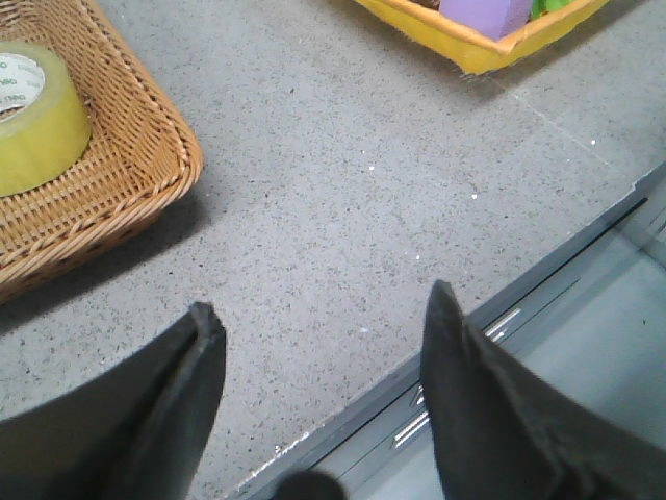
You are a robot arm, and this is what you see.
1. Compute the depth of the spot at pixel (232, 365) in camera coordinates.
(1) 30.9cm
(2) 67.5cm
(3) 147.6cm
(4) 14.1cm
(1) 30.9cm
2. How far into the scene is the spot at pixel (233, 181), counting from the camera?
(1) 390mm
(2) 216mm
(1) 390mm
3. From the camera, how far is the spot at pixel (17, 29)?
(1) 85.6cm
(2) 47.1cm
(2) 47.1cm
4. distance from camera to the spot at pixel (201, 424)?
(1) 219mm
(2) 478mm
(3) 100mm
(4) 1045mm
(3) 100mm
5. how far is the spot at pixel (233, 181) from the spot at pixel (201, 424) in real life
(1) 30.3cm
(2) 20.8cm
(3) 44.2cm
(1) 30.3cm
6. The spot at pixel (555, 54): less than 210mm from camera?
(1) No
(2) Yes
(1) No
